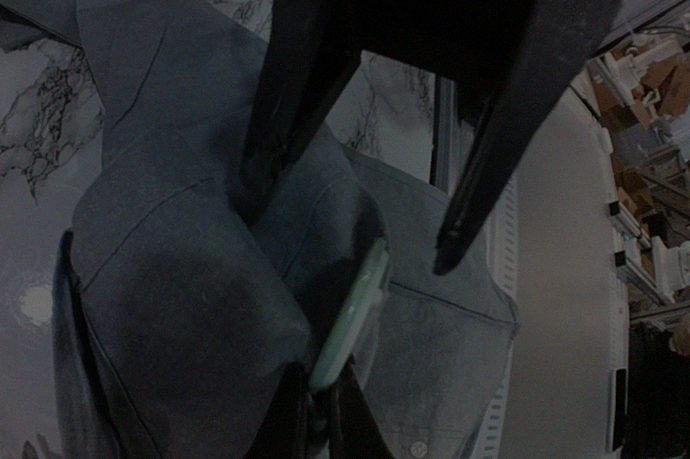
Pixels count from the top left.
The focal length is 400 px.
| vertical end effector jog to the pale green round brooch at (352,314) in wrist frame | up: 21 mm |
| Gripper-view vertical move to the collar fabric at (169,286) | up |
